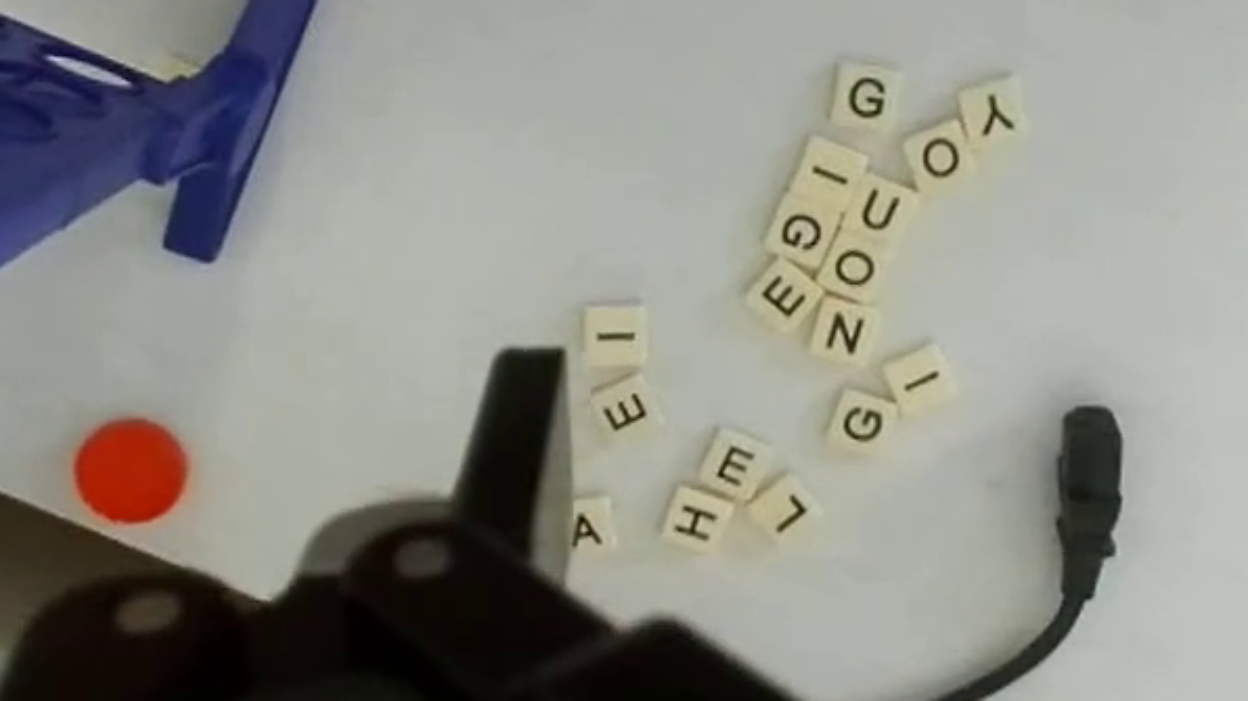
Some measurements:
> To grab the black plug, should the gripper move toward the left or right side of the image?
right
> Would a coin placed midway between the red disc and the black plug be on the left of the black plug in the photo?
yes
